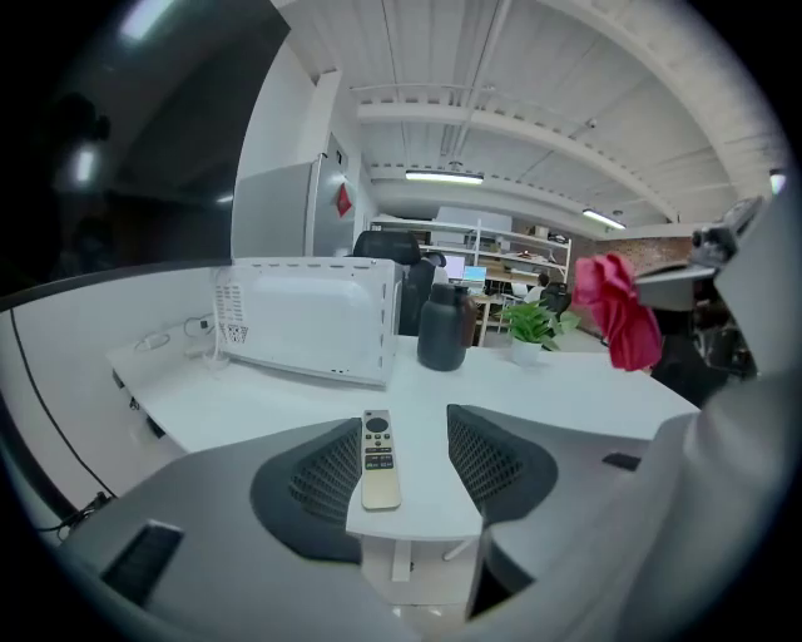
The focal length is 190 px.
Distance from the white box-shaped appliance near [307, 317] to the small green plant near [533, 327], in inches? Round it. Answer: About 24 in, straight-line.
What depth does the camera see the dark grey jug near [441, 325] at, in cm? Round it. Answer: 45 cm from the camera.
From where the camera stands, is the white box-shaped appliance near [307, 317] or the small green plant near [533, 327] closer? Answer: The white box-shaped appliance, by the look of it.
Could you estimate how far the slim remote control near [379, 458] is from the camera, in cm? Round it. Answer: 21 cm or so.
